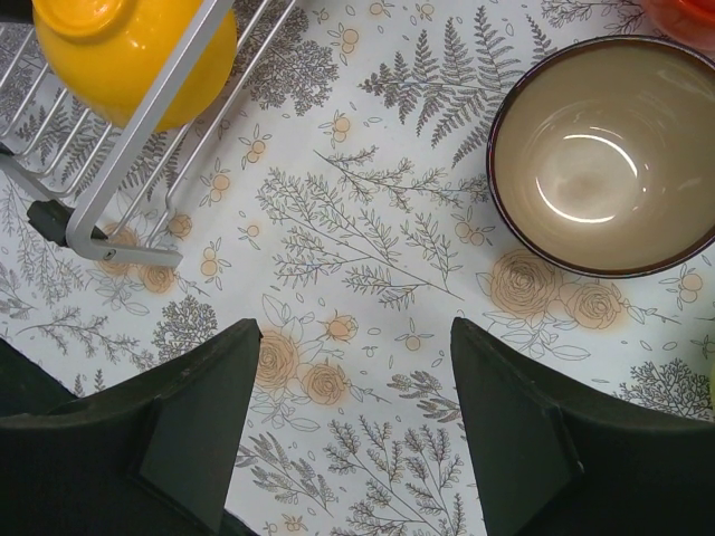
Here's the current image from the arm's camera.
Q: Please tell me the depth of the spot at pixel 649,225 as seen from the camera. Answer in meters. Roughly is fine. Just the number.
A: 0.21
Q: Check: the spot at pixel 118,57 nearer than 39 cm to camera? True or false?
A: True.
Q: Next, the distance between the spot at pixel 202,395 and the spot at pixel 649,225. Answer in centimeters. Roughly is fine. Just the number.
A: 22
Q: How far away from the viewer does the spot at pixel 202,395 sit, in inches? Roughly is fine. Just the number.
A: 4
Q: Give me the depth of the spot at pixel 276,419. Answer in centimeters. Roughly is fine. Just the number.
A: 29
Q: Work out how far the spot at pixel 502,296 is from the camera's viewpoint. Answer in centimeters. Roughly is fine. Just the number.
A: 26
